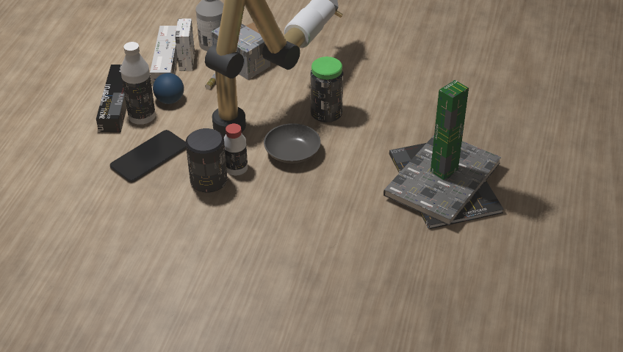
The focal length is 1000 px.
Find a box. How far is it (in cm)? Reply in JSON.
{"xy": [112, 103], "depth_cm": 211.4}
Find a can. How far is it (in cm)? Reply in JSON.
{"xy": [206, 160], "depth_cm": 190.4}
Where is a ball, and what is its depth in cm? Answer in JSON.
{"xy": [168, 88], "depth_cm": 212.4}
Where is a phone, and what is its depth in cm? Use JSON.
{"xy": [148, 155], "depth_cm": 203.5}
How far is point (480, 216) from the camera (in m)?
1.913
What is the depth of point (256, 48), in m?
2.198
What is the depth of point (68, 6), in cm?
245.1
